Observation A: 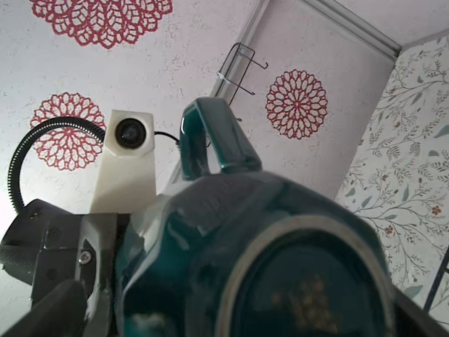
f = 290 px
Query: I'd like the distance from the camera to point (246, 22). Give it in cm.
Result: roughly 69.1 centimetres
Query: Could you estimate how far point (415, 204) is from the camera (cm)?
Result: roughly 49.7 centimetres
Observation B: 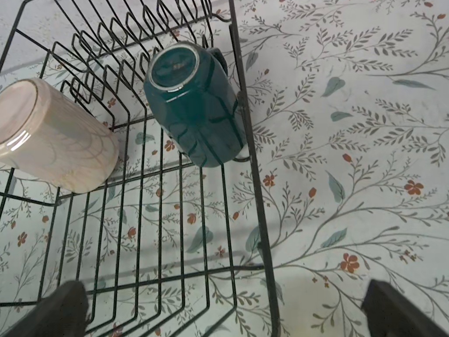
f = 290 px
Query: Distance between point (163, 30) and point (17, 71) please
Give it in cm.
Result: roughly 33.3 centimetres
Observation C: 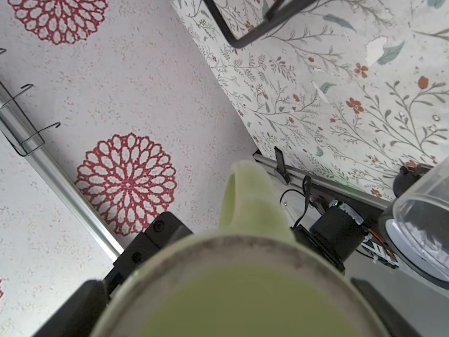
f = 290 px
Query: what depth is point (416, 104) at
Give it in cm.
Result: roughly 23.3 centimetres
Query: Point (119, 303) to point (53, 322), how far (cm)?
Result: roughly 2.2 centimetres
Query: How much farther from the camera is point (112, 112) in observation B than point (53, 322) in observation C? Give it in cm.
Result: 37.8 centimetres
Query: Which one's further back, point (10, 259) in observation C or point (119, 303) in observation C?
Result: point (10, 259) in observation C
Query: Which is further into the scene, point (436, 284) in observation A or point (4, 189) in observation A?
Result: point (4, 189) in observation A
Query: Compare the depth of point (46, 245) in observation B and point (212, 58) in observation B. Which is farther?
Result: point (46, 245) in observation B
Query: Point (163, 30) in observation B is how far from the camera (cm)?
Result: roughly 47.3 centimetres
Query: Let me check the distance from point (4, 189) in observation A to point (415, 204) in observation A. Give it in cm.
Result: roughly 83.7 centimetres
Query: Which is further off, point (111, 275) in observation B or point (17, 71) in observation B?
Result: point (17, 71) in observation B
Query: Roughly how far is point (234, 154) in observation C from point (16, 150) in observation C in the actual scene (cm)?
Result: roughly 43.7 centimetres
